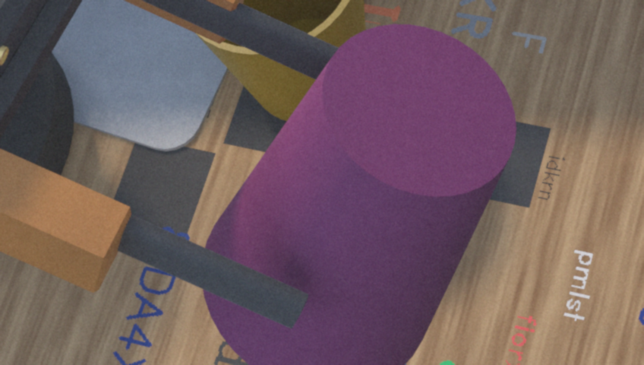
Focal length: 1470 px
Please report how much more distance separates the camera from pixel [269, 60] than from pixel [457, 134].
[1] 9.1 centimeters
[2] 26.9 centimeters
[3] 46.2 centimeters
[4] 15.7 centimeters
2
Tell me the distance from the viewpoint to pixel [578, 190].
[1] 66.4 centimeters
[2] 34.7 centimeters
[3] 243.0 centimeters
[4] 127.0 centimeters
1
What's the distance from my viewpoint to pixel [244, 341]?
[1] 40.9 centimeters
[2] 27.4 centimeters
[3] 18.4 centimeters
1
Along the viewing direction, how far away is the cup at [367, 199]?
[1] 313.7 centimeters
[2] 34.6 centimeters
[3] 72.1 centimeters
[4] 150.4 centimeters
2
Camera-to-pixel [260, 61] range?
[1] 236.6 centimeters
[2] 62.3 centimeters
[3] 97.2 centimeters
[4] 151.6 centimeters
2
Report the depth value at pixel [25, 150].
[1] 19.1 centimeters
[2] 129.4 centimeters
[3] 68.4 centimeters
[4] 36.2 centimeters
3
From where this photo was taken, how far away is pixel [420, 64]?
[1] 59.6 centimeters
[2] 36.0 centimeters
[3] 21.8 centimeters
2
